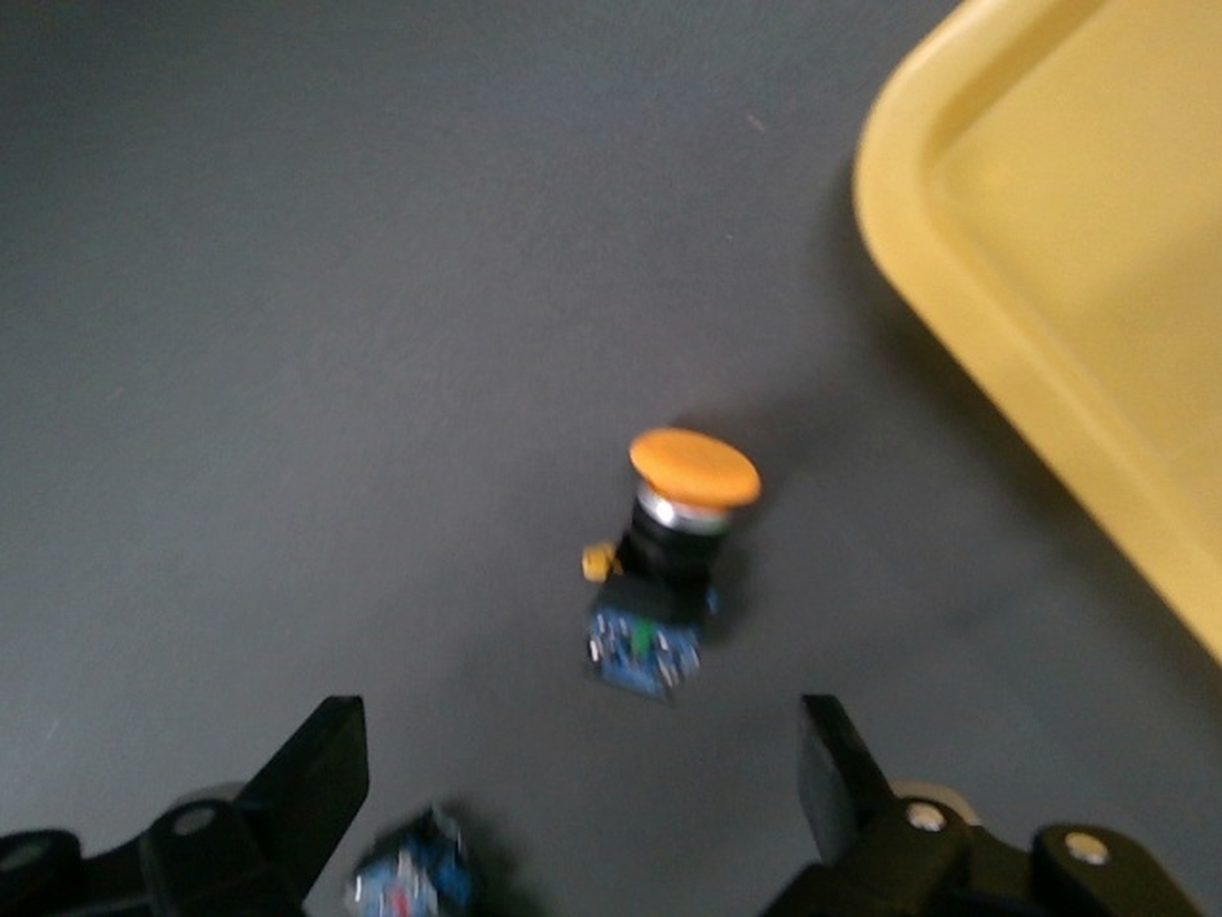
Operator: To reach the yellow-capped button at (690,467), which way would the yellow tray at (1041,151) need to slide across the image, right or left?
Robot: left
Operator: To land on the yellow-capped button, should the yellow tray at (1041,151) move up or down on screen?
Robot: down
